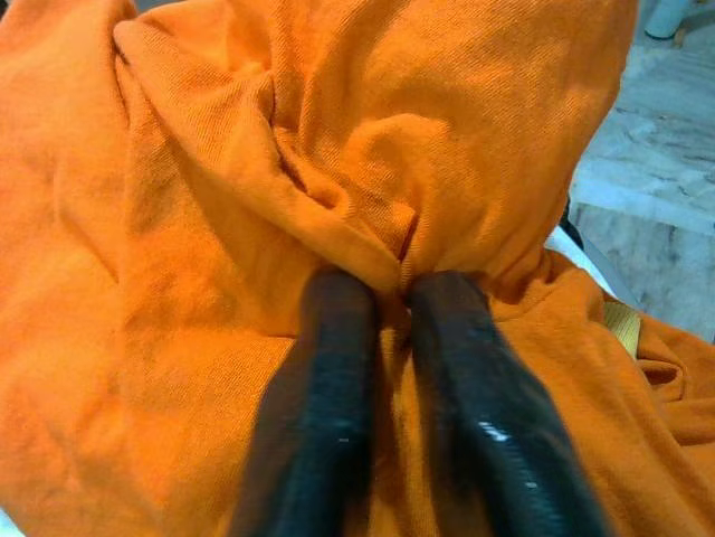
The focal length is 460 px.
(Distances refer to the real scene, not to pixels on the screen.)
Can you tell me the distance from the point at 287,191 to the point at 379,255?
0.023 m

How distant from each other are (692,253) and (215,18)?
1.083 metres

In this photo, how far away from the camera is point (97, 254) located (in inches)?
4.28

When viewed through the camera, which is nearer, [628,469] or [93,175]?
[628,469]

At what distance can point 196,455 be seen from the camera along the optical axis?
8.1 centimetres

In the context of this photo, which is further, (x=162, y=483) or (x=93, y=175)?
(x=93, y=175)

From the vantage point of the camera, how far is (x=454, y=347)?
0.230 ft

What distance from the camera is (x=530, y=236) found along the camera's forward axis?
0.346ft

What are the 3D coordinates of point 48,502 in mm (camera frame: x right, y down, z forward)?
(-69, 52, 99)

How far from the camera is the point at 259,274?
0.100 meters

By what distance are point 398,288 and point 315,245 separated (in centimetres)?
2.0

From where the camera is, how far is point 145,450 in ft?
0.283

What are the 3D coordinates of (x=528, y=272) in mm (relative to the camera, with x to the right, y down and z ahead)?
(43, 1, 113)

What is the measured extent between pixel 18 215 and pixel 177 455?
84 millimetres

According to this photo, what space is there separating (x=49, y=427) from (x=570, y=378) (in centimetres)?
11.5

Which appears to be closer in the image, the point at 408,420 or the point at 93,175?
the point at 408,420

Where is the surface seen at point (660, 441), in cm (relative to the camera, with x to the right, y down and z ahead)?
(6.0, 3.4, 8.8)

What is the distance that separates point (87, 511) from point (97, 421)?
0.021 m

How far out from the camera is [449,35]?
3.42 inches

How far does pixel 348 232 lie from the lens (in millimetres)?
90

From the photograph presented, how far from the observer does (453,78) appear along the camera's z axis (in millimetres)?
87
